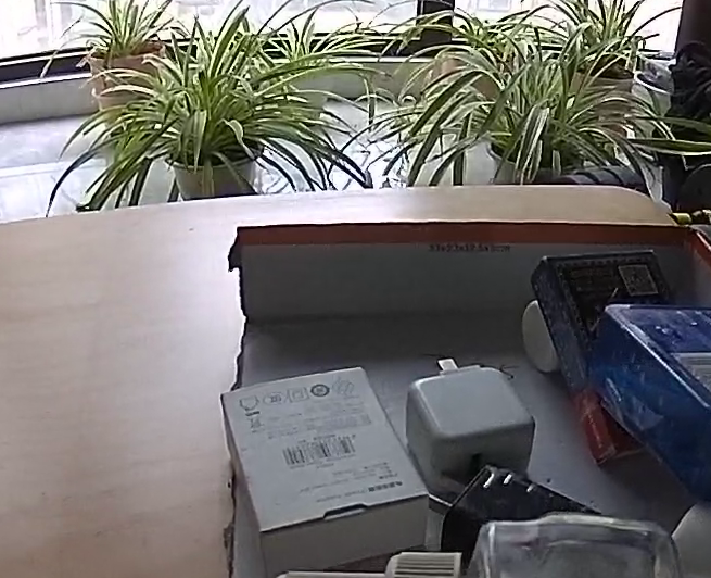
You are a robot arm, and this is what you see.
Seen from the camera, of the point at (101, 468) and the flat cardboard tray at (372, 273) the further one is the flat cardboard tray at (372, 273).
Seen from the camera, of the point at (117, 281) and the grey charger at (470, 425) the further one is the point at (117, 281).
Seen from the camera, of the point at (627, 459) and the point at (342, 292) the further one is the point at (342, 292).
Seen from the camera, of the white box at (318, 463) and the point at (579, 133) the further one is the point at (579, 133).
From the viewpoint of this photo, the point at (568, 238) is 0.385 metres away.
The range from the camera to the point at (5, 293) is 0.429 metres.
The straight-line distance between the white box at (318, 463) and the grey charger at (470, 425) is 0.056 metres.
